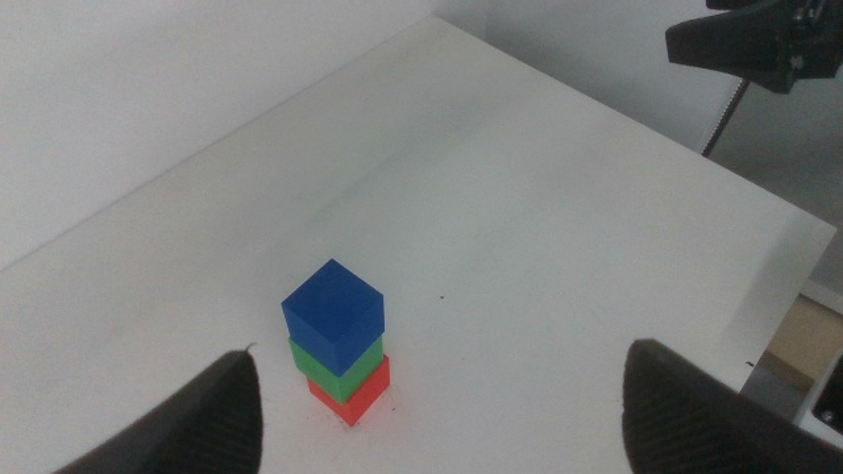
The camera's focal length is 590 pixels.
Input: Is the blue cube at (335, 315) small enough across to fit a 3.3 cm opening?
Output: no
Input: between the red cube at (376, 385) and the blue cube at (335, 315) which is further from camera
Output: I think the red cube.
